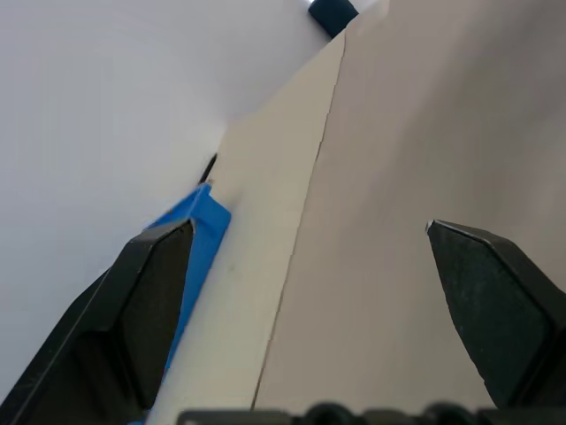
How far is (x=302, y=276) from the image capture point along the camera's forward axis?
0.287 metres

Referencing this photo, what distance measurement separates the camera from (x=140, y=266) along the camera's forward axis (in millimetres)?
69

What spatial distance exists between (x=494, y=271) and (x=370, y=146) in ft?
0.880

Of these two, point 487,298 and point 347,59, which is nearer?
point 487,298

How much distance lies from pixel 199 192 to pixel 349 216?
291 mm

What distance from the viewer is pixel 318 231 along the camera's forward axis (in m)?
0.310

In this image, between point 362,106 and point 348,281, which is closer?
point 348,281

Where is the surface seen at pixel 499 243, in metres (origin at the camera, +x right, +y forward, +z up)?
(0.048, 0.077, -0.007)

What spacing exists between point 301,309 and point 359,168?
0.139 meters

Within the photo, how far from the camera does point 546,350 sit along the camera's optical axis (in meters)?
0.061

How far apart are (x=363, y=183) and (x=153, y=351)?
0.253m

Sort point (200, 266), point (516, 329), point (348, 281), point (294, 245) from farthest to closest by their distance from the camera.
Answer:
point (200, 266)
point (294, 245)
point (348, 281)
point (516, 329)

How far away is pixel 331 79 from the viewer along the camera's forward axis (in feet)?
1.799

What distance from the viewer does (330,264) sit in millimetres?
268

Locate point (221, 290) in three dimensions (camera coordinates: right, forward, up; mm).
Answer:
(-70, 396, -87)

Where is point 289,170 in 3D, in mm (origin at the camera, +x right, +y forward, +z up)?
(8, 452, 57)

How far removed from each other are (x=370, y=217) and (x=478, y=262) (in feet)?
0.605

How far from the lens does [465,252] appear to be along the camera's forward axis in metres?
0.085

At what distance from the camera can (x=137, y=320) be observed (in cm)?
6.5

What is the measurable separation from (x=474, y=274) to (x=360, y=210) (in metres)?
0.199

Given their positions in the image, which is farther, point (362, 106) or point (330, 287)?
point (362, 106)

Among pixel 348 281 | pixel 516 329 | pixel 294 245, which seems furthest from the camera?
pixel 294 245

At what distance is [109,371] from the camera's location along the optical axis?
0.206 ft
